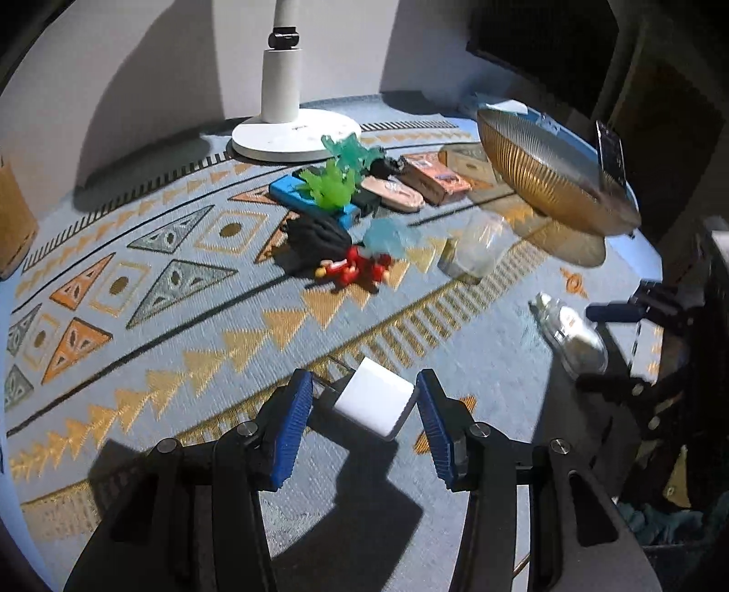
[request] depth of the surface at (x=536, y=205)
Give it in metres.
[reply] 0.26
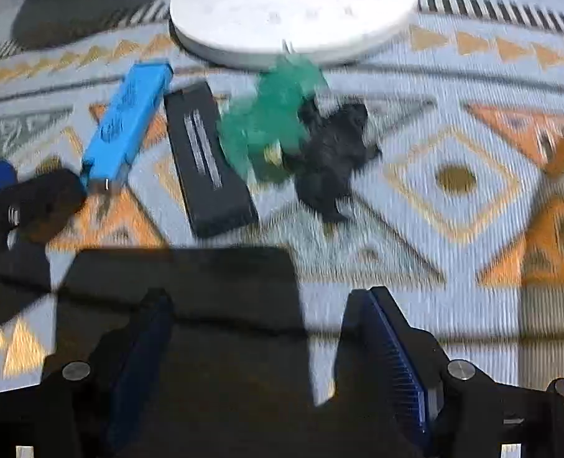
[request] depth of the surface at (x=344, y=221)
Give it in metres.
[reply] 0.14
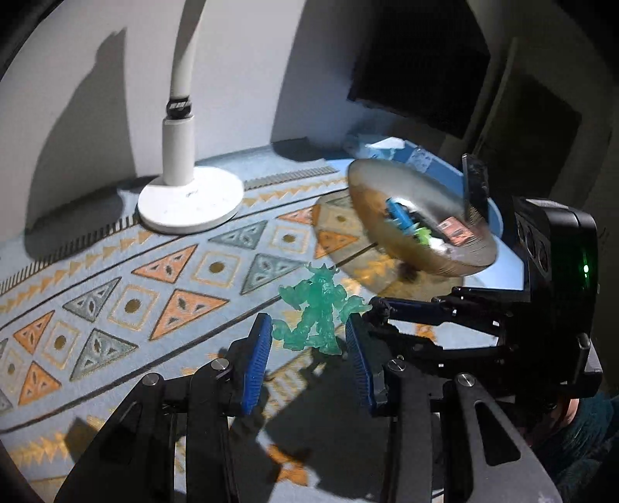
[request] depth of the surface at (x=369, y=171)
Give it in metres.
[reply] 0.38
